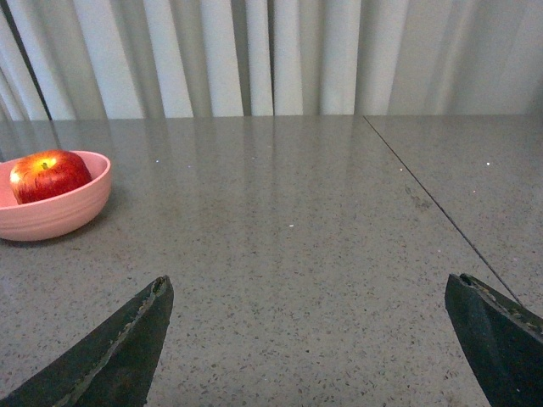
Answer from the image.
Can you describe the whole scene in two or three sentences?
A pink bowl holding a red and yellow apple sits at the left of a speckled grey surface. Pale, pleated curtain-like material hangs behind it, and a thin dark line runs across the surface on the right. Two dark gripper fingers show at the lower corners.
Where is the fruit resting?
The fruit is in the pink bowl.
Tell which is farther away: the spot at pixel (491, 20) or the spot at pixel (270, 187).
the spot at pixel (491, 20)
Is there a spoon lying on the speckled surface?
No, there is no spoon on the surface.
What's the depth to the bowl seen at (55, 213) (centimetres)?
28.4 cm
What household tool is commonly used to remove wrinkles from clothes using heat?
A clothes iron
